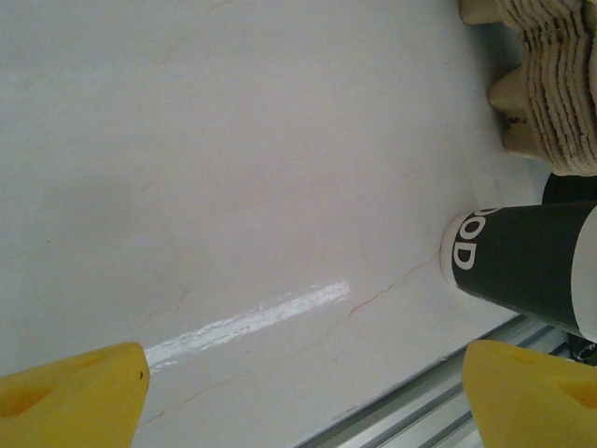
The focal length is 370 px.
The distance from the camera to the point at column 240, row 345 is 7.9 inches.
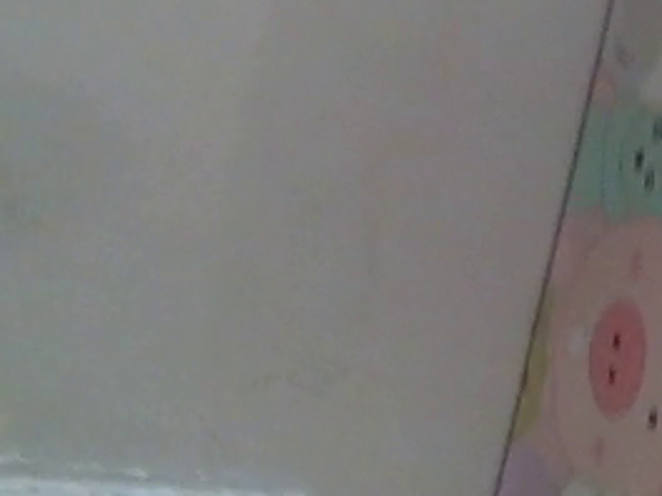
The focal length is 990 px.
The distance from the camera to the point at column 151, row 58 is 8.4 inches.
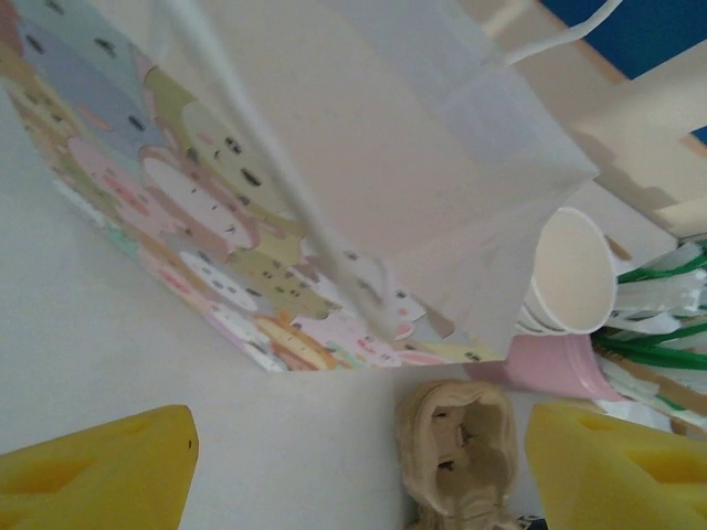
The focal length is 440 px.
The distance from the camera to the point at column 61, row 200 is 12.9 inches.
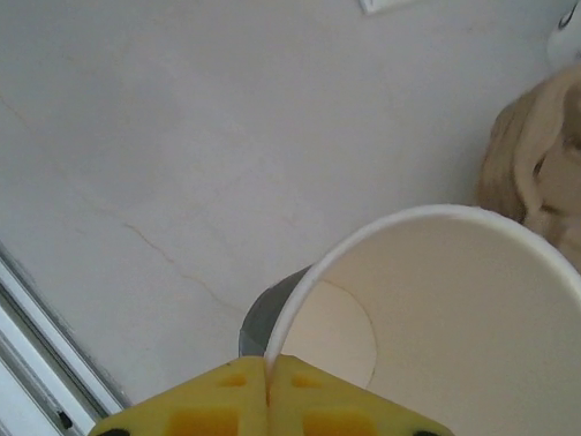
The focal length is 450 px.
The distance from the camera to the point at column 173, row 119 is 11.6 inches.
